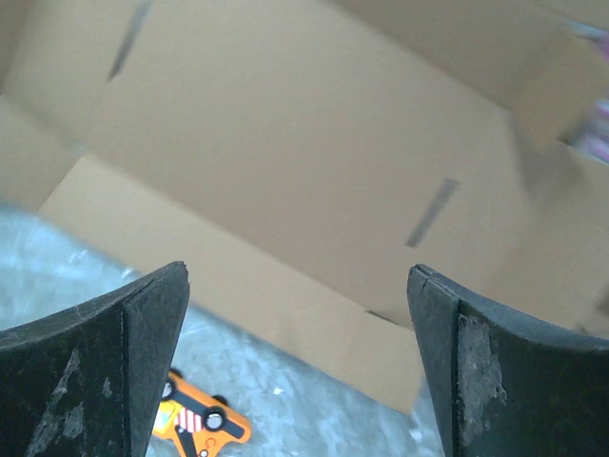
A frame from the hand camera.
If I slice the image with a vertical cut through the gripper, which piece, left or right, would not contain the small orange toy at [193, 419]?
Right

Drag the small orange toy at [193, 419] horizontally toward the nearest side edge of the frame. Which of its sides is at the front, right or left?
Left

